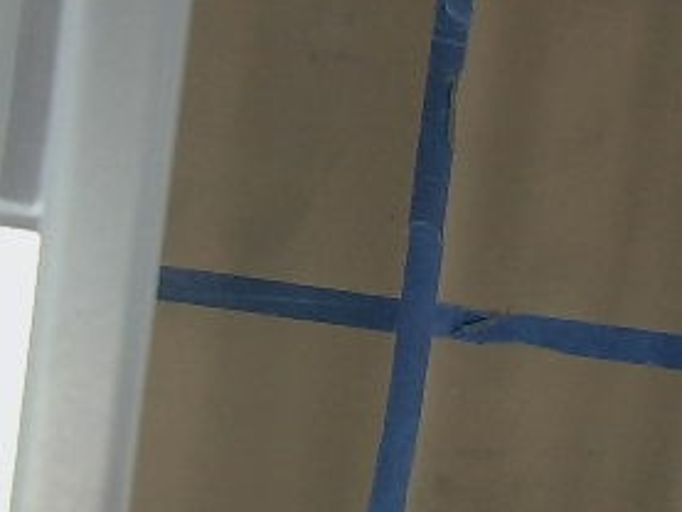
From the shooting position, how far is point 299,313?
1.066ft

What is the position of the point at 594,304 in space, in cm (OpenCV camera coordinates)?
(7.1, 1.3, 31.7)

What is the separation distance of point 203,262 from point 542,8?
11.7 cm

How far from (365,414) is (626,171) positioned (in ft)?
0.330

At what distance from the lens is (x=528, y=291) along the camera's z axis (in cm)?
31.8

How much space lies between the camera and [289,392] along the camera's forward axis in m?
0.328

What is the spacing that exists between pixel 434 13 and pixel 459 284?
75 mm

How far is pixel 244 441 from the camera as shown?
330mm

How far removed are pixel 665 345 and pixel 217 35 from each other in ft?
0.495

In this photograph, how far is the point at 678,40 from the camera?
0.306 meters

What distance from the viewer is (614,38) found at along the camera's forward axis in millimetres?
307

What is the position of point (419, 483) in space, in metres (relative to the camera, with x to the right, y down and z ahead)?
(0.023, 0.066, 0.327)

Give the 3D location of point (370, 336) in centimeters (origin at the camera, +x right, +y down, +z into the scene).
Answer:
(0.8, 2.3, 32.4)

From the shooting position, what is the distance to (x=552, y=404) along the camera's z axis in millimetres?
321

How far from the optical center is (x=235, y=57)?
1.042ft

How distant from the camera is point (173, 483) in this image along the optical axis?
33.4cm
